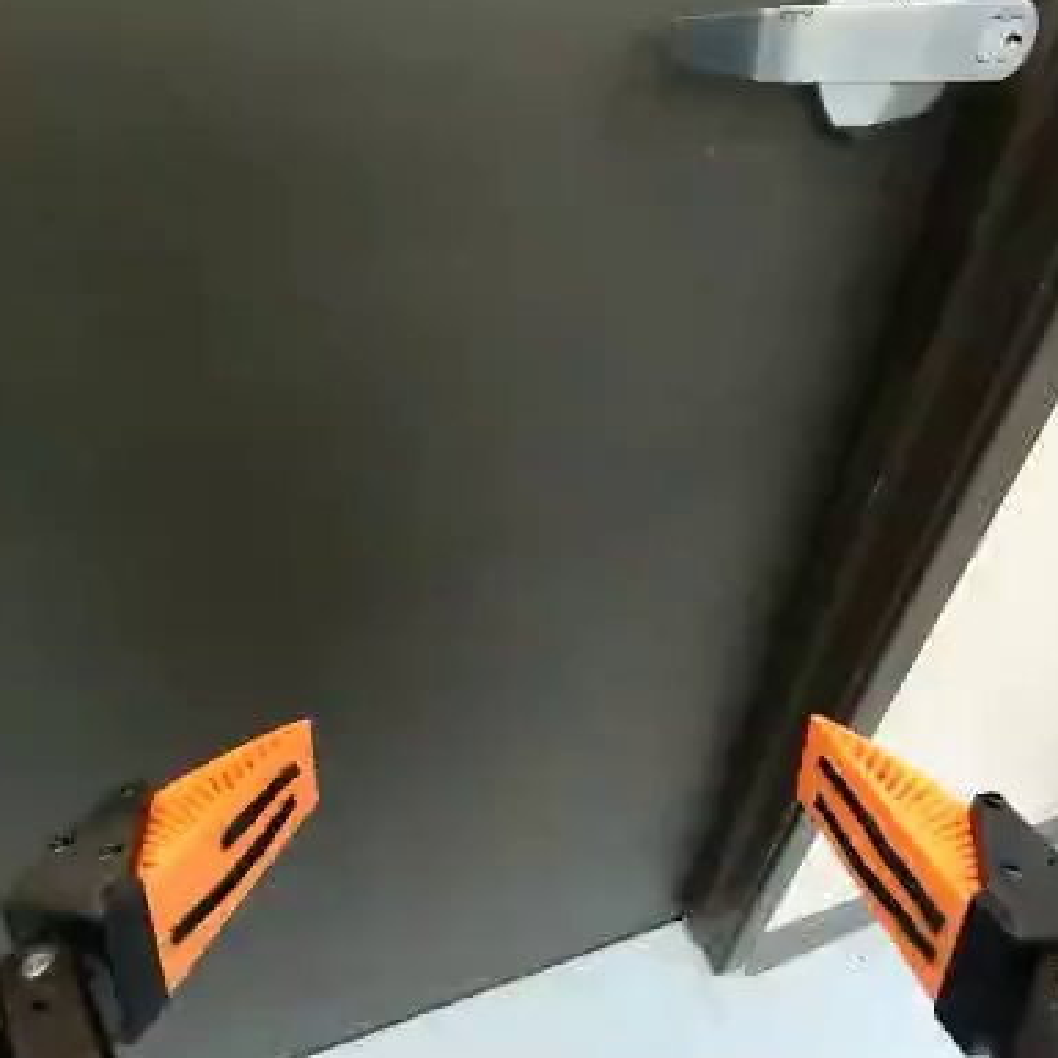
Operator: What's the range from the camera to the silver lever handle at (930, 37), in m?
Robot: From the viewpoint of this photo, the silver lever handle at (930, 37) is 0.24 m away.
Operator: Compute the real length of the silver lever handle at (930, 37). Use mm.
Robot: Along its longest axis, the silver lever handle at (930, 37) measures 139 mm.
